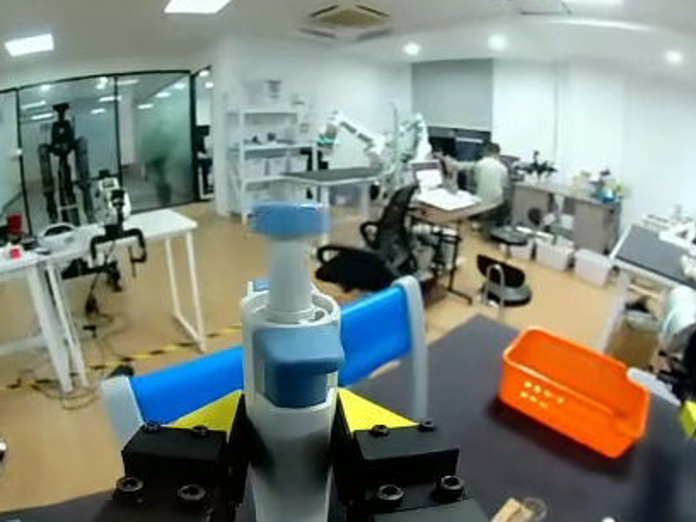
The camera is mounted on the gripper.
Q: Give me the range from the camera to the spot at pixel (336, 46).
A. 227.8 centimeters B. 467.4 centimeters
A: B
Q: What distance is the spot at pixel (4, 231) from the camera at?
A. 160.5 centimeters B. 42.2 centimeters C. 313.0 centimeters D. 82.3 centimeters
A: C
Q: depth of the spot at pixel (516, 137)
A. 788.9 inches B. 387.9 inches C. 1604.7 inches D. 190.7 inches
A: D
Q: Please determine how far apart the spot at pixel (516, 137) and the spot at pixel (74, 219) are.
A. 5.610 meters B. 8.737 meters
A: A
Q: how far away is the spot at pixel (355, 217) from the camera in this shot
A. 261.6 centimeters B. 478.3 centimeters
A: B
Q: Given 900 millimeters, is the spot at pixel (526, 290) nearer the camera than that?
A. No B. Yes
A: A
